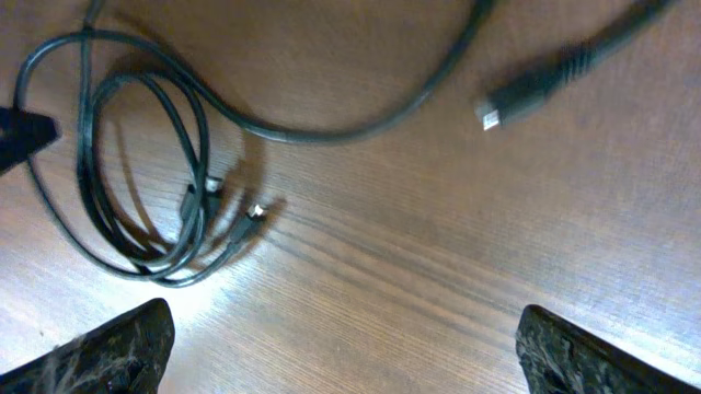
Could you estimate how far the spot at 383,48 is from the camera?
Seen from the camera, the spot at 383,48 lies at a depth of 17.3 centimetres.

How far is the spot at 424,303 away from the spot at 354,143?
From the spot at 424,303 to the spot at 354,143 it is 9.2 centimetres.

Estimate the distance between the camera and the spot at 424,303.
The range from the camera to the spot at 424,303 is 18.8 centimetres.

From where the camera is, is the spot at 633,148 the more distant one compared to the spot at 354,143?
no

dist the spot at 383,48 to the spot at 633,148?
From the spot at 383,48 to the spot at 633,148 it is 11.5 centimetres.

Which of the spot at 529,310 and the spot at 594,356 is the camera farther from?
Checking the spot at 529,310 against the spot at 594,356, the farther from the camera turns out to be the spot at 529,310.

